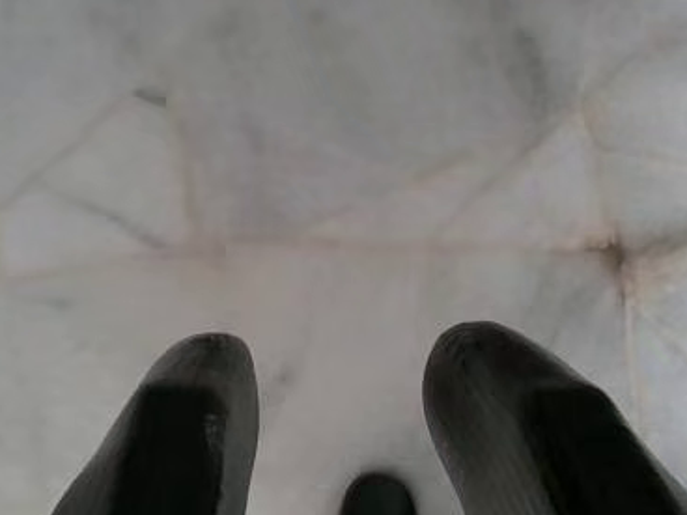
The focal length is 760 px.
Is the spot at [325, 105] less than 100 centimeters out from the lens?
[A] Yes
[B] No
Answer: A
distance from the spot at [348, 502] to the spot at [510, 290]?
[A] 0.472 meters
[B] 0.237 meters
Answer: B
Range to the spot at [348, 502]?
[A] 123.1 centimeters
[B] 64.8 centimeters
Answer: B
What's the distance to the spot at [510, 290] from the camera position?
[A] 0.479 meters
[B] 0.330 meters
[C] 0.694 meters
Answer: C
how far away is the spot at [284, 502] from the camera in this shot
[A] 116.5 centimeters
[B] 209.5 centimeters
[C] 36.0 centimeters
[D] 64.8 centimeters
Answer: D
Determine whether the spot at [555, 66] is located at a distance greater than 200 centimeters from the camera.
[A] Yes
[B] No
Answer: B
